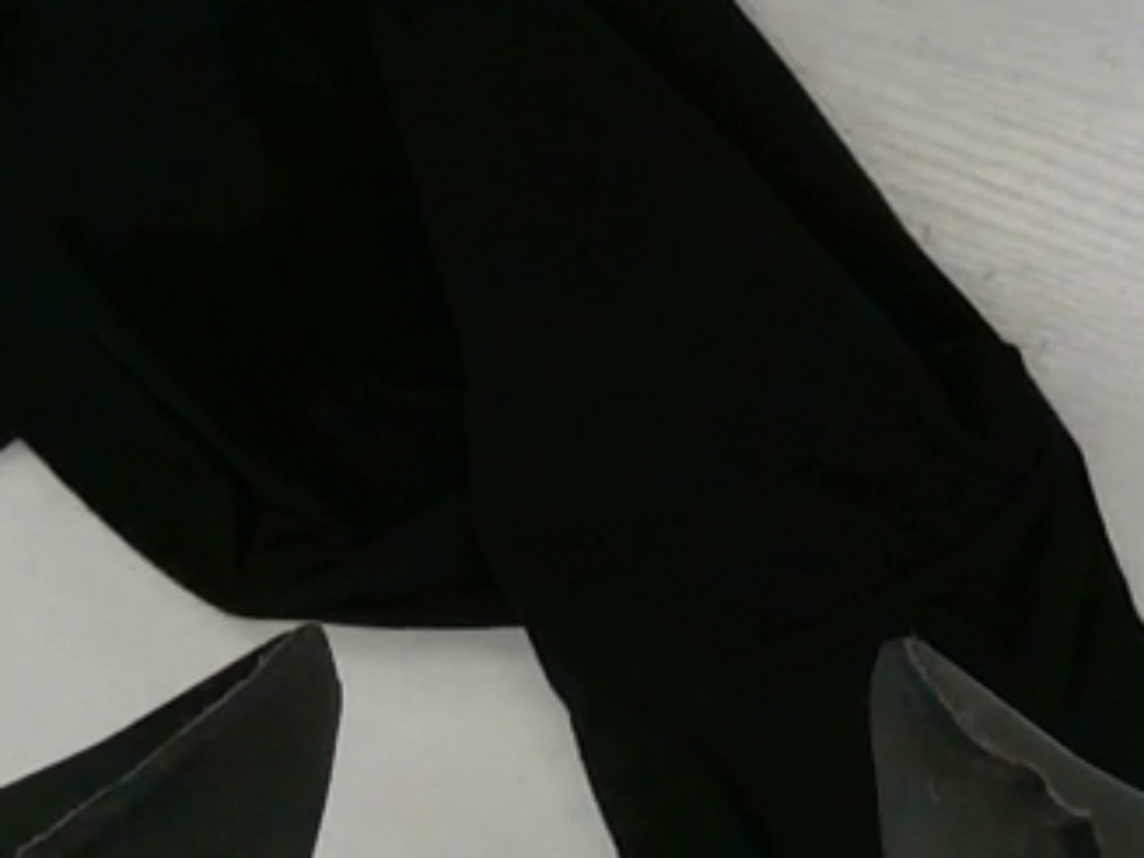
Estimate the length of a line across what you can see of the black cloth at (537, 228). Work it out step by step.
Physical size ≈ 20.5 cm
Opposite edges: (218, 603), (730, 4)
Size in pixels = √((730 − 218)² + (603 − 4)²) = 788 px
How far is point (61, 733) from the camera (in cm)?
43.2
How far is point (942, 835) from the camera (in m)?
0.12
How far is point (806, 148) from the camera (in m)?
0.34
